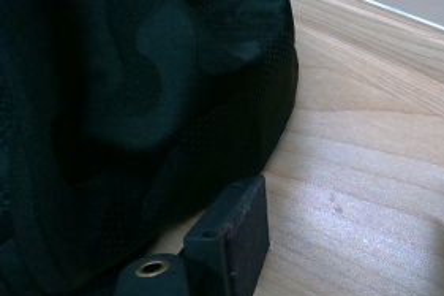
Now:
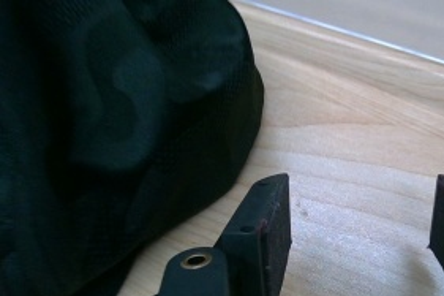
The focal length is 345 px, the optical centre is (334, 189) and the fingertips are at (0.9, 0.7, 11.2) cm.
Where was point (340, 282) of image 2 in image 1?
[377, 291]
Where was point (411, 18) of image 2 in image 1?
out of view
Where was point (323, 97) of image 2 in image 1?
[363, 80]
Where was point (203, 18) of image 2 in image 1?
out of view
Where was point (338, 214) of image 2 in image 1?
[377, 213]
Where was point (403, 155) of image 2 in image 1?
out of view
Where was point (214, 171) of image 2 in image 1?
[242, 156]
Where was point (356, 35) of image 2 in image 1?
[403, 14]
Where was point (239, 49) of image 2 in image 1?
[280, 17]
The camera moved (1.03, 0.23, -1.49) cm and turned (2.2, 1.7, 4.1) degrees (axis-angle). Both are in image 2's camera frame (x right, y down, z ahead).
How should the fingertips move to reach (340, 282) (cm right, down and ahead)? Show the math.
Match in image 1: (377, 291)
Lens distortion: small
Without the rotation = (377, 291) rotated by (-2.2, -1.7, -4.1) degrees = (375, 302)
Shift in x = 375 − 340 = 35 px
Pixels from centre = 375 − 334 = 41 px
Depth = (focal length × move right − pixels from centre × move ahead) / shift = (345 × 1.03 − 41 × (-1.49)) / 35 = (355.35 − (-61.09)) / 35 = 416.44 / 35 = 11.9 cm
Right of the camera = (x − centre x) × depth / focal length = (340 − 334) × 11.9 / 345 = 0.2 cm
Down from the camera = (y − centre y) × depth / focal length = (282 − 189) × 11.9 / 345 = 3.2 cm
Offset = (right, down, depth) − fingertips = (0.2, 3.2, 11.9) − (0.9, 0.7, 11.2) = (-0.7, 2.5, 0.7) cm
Would closing now pinch that exact spot? no
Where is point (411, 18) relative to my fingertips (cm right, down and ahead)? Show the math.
Match in image 1: out of view, so can't triangulate
Estimated depth ≈ 18.7 cm
Right of the camera = (x − centre x) × depth / focal length = (411 − 334) × 18.7 / 345 = 4.2 cm
Down from the camera = (y − centre y) × depth / focal length = (18 − 189) × 18.7 / 345 = -9.3 cm
Offset = (right, down, depth) − fingertips = (4.2, -9.3, 18.7) − (0.9, 0.7, 11.2) = (3.3, -10.0, 7.5) cm
Would closing now pinch that exact spot? no
